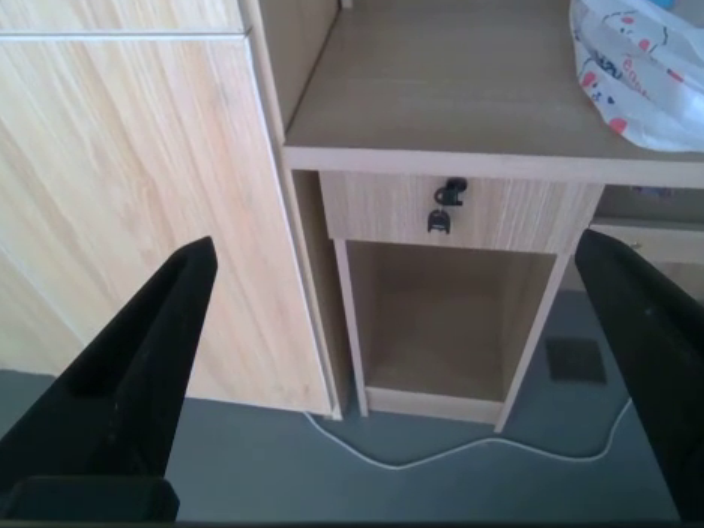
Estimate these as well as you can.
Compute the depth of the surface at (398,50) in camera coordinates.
around 59.4cm
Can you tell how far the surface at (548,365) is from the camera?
around 104.1cm
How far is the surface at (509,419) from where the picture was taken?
around 97.8cm
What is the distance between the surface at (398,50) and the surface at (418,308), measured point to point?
around 54.6cm
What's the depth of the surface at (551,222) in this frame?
around 53.0cm
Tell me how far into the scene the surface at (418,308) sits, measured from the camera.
around 101.1cm
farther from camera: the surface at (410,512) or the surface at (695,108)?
the surface at (410,512)
